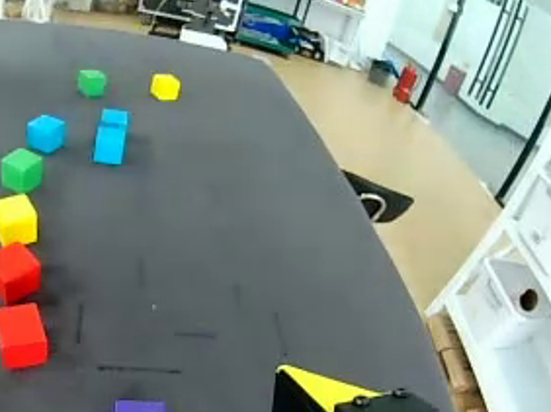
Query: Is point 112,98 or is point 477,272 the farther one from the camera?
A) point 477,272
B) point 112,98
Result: A) point 477,272
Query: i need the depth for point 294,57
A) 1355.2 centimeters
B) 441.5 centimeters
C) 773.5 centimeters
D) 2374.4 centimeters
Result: B) 441.5 centimeters
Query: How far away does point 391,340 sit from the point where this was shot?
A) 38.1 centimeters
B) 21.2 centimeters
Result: A) 38.1 centimeters
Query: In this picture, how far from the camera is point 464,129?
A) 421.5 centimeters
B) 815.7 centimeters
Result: A) 421.5 centimeters
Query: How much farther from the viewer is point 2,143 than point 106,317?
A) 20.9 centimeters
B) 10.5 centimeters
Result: B) 10.5 centimeters
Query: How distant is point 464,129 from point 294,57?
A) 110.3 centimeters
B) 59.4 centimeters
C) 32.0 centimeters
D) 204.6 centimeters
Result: D) 204.6 centimeters
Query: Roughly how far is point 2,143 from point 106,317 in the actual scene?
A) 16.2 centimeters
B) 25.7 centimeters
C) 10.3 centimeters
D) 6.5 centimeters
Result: B) 25.7 centimeters
